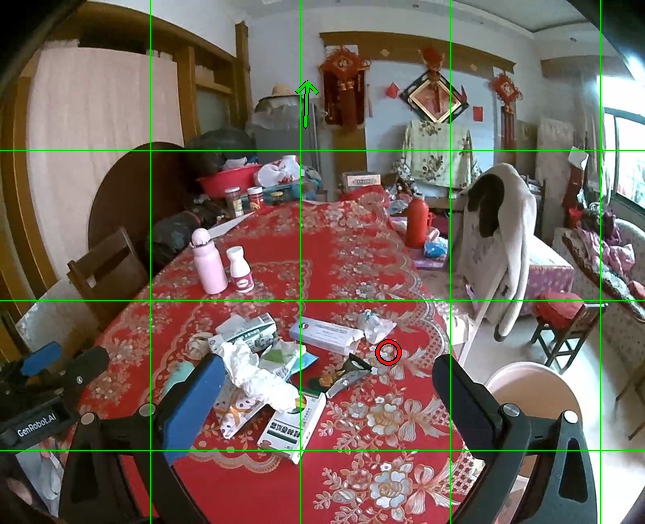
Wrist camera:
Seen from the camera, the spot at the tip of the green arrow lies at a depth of 211.2 centimeters.
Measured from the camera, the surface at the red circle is 39.8 centimeters away.
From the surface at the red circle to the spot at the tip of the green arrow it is 299.1 centimeters.
